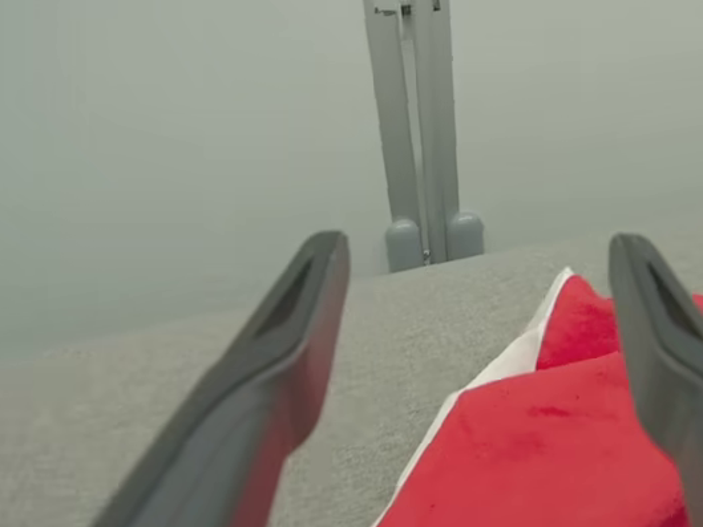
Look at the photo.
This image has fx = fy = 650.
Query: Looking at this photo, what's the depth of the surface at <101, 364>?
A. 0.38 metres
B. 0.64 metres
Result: A
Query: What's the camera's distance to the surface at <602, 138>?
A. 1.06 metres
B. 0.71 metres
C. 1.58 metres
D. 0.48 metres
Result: B
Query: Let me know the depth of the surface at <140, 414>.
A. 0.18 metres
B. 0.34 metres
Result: B
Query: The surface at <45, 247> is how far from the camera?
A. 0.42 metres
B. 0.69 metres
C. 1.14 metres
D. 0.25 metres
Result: B
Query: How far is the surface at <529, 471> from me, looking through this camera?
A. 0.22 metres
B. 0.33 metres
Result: A
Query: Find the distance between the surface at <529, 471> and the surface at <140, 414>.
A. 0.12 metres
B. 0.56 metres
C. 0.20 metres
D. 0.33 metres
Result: C
